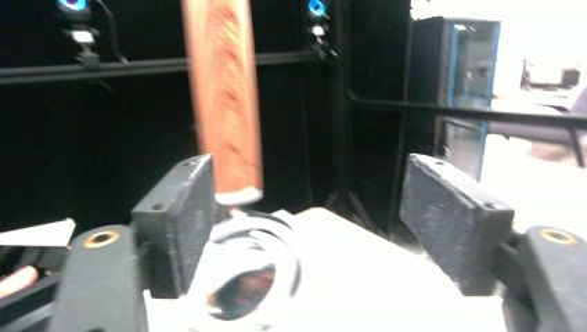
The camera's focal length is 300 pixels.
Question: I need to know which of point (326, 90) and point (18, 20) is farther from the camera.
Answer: point (326, 90)

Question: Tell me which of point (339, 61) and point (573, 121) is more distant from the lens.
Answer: point (339, 61)

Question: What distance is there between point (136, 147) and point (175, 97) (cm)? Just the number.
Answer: 21.8

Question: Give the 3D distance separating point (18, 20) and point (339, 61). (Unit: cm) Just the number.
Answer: 99.8

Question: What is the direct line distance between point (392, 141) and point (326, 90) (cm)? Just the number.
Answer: 36.2

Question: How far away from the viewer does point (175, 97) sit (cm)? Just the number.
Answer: 105.8

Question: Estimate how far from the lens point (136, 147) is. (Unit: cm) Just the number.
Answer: 103.1

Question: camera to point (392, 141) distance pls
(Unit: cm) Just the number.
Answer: 129.7

